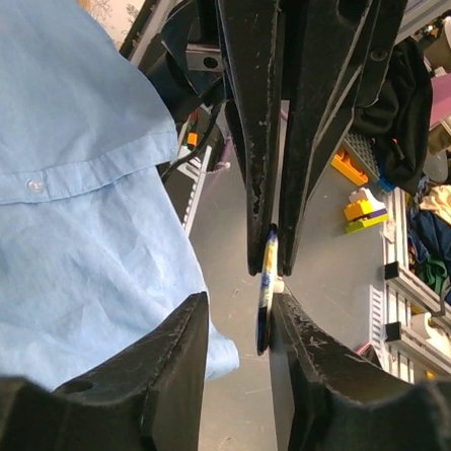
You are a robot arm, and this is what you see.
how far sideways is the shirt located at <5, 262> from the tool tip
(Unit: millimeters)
left 177 millimeters

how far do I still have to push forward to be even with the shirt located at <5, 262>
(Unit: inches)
4.6 inches

